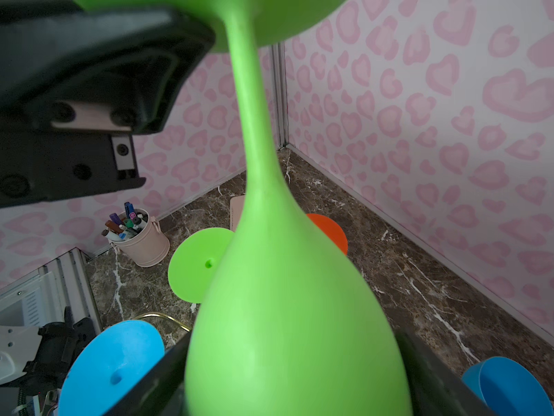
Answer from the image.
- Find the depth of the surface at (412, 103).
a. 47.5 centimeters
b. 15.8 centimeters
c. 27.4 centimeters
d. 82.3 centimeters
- a
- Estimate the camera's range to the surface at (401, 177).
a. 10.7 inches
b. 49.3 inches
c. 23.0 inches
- c
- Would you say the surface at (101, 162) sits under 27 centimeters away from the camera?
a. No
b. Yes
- b
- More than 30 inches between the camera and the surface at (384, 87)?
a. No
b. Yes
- a
